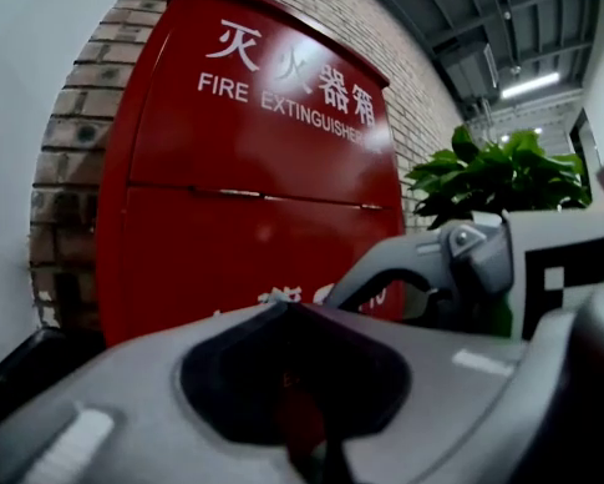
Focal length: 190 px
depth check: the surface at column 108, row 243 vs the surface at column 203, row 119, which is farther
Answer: The surface at column 203, row 119
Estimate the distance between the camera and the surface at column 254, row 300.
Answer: 13.5 cm
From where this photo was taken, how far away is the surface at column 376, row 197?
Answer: 22.6 cm
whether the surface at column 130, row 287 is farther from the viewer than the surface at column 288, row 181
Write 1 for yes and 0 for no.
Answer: 0
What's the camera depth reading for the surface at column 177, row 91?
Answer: 8.7 cm
